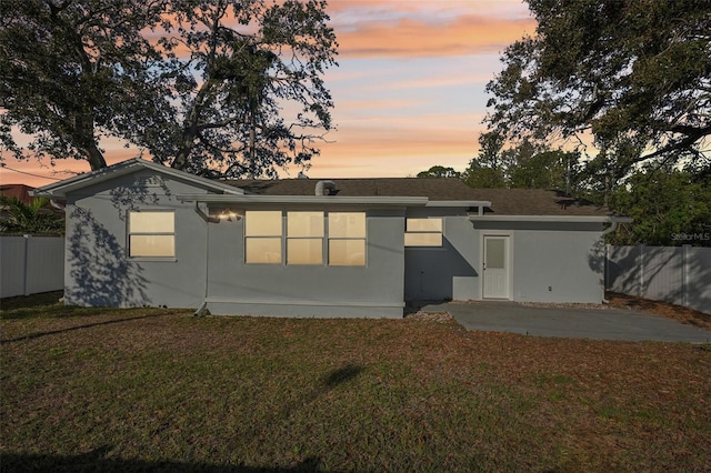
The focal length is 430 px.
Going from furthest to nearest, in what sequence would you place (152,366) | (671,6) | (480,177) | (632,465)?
(480,177) > (671,6) > (152,366) > (632,465)

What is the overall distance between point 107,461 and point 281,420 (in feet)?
5.43

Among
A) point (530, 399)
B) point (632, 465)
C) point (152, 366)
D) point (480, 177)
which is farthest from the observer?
point (480, 177)

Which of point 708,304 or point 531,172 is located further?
point 531,172

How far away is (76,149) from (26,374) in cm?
1258

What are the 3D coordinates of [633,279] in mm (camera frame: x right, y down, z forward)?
(10167, 1563, 15602)

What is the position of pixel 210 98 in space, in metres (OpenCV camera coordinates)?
(-6.90, -6.58, 20.31)

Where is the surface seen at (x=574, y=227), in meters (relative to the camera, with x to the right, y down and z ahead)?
(6.80, -0.29, 13.23)

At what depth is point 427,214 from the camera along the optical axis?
13422 millimetres

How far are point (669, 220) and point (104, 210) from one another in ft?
83.5

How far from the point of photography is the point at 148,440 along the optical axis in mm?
4199

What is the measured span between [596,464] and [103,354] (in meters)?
7.21

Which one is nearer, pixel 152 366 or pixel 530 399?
pixel 530 399

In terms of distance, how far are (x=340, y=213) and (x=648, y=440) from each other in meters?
7.72

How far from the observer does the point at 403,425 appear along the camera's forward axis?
4.61 metres

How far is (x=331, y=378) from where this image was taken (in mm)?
6121

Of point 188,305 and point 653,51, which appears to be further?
point 188,305

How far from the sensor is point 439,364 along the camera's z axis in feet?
22.4

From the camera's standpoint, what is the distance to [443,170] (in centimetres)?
5769

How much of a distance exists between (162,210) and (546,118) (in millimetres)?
11247

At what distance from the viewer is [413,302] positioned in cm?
1284

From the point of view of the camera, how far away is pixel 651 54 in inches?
370

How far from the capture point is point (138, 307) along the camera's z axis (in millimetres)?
12109
